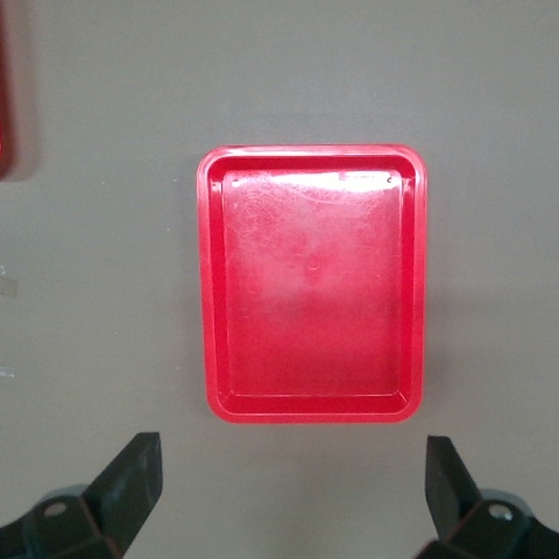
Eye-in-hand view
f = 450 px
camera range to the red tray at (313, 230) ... 21.6 in.
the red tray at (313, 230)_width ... 10.3 in.
